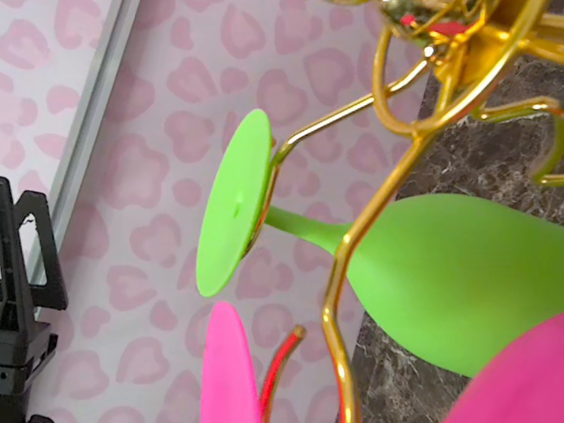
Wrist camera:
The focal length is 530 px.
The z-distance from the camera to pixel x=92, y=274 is 63.2 cm.
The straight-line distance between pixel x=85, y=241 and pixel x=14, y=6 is 26.6 cm.
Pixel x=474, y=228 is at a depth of 24.9 cm.
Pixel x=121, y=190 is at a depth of 64.0 cm.
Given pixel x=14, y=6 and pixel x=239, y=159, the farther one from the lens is pixel x=14, y=6.
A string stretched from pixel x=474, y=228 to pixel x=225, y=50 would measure 50.1 cm.
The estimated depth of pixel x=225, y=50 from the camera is 67.7 cm.
